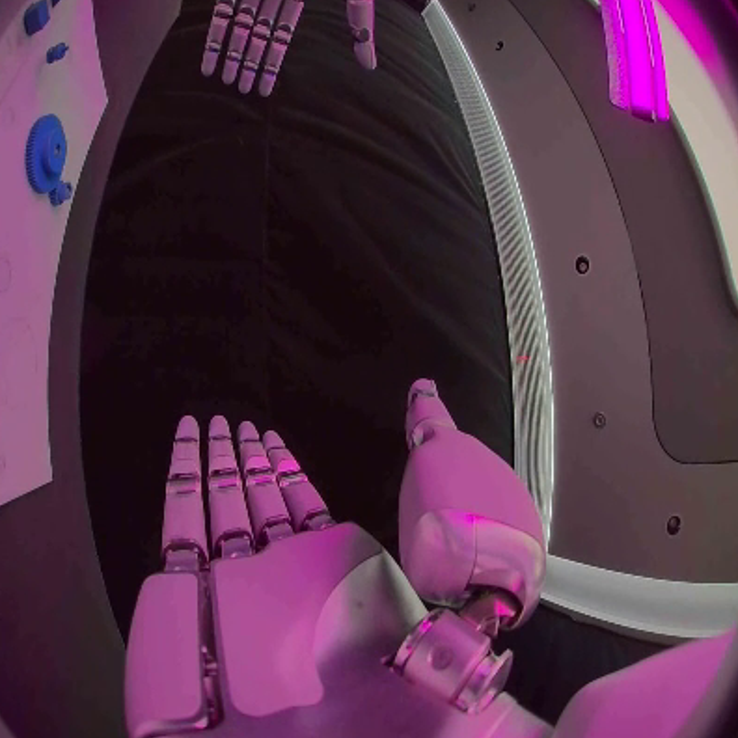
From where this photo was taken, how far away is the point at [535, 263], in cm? I'd say 140.8cm.
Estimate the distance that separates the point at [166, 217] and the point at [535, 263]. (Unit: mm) Approximately 1873mm.
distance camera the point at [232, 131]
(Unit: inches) Its depth is about 22.0in.
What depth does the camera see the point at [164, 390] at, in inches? 16.8in.
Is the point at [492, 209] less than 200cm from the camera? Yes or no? Yes
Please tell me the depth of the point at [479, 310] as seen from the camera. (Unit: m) I'd estimate 1.207m.
